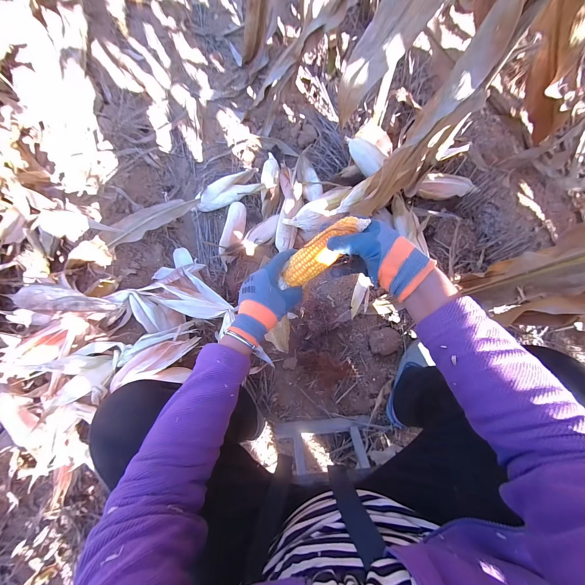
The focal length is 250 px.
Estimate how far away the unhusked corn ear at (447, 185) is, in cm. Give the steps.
Edges: (418, 188), (477, 188)
Physical size ≈ 17.5 cm
Apparent size = 477 − 418 = 59 px
Depth = focal length × physical size / apparent size = 250 × 17.5 / 59 = 74.2 cm
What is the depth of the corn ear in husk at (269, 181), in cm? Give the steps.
Edges: (270, 152), (270, 216)
Physical size ≈ 21.3 cm
Apparent size = 216 − 152 = 64 px
Depth = focal length × physical size / apparent size = 250 × 21.3 / 64 = 83.2 cm
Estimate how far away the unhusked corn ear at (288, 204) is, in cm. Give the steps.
Edges: (295, 165), (289, 248)
Physical size ≈ 26.4 cm
Apparent size = √((295 − 289)² + (248 − 165)²) = 83 px
Depth = focal length × physical size / apparent size = 250 × 26.4 / 83 = 79.5 cm
